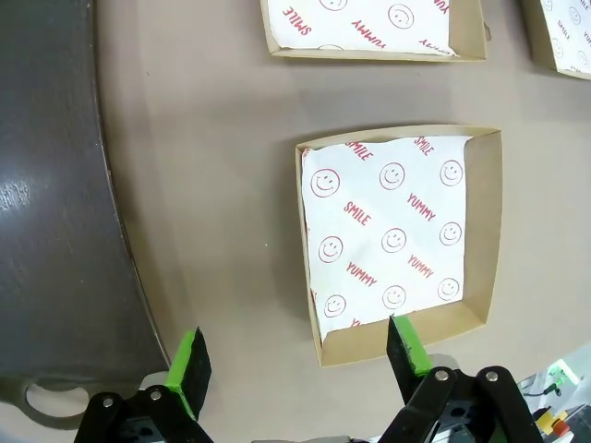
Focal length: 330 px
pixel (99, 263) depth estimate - 0.20 m.
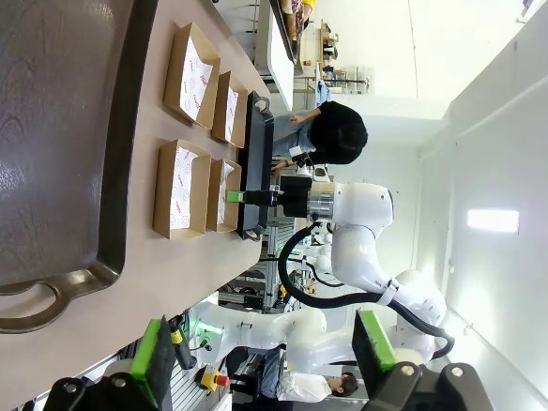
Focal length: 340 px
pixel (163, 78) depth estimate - 0.45 m.
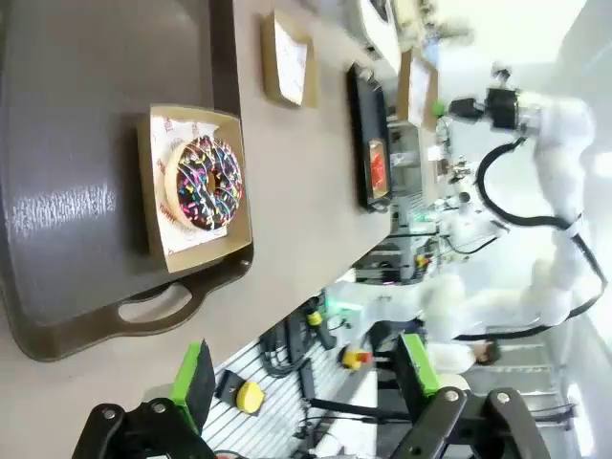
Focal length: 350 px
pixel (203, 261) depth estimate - 0.32 m.
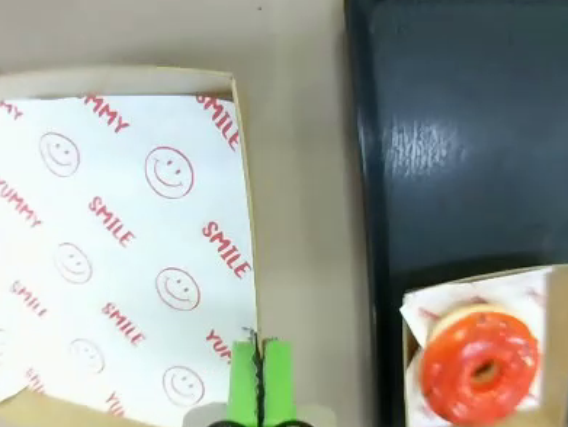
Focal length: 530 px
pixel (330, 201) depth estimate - 0.36 m.
